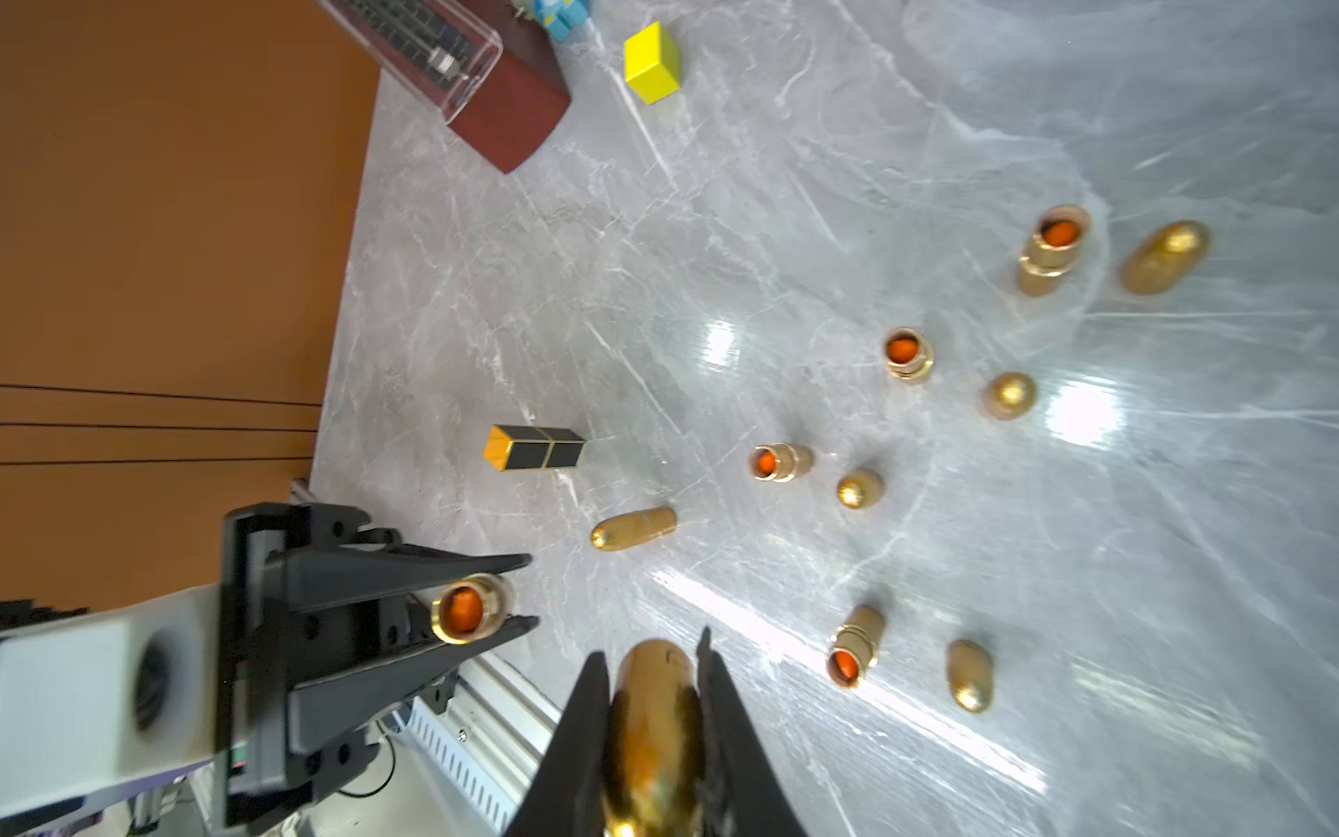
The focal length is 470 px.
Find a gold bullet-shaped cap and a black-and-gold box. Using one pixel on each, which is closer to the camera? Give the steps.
Gold bullet-shaped cap: pixel (634, 527), depth ~ 28.2 cm
Black-and-gold box: pixel (523, 448), depth ~ 31.8 cm
Compare the depths: 28.2 < 31.8
Answer: gold bullet-shaped cap
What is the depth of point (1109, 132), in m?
0.212
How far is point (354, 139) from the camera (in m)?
0.610
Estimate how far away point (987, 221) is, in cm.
23.5
